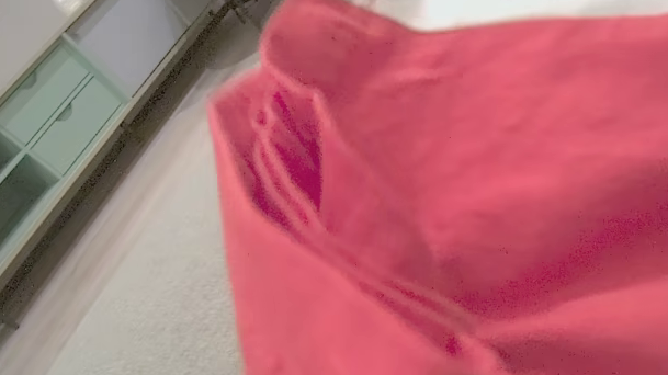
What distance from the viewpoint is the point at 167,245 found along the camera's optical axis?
0.41m

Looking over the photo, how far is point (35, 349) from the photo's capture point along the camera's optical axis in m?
1.58

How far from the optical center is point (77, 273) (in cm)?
180.0

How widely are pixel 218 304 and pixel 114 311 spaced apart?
0.481ft

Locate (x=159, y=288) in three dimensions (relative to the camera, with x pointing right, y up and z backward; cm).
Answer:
(-11.7, -6.8, -36.2)

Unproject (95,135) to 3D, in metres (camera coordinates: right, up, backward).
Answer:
(-0.901, 0.188, -2.164)

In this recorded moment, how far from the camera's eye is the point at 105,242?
182.0cm

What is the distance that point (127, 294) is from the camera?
1.313ft

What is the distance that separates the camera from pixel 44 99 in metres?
2.06

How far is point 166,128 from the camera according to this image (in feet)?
7.64

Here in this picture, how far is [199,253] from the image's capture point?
0.36 meters

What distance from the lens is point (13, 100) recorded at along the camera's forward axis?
1.98m

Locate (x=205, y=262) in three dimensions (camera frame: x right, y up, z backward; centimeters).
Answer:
(-8.0, -4.7, -34.1)
